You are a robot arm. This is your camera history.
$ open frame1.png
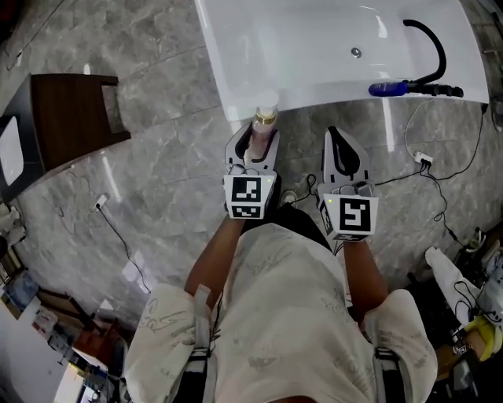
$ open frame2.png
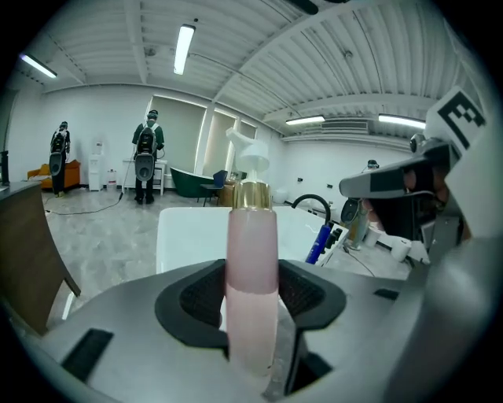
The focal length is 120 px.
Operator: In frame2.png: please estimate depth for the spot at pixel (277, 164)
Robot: Its depth is about 506 cm.
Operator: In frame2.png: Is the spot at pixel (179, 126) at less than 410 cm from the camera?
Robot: Yes.
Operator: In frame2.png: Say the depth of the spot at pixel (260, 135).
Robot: The camera is 423 cm from the spot at pixel (260, 135).
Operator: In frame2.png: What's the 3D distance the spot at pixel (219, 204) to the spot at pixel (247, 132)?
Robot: approx 292 cm
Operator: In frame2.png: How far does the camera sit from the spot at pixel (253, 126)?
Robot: The camera is 403 cm from the spot at pixel (253, 126).
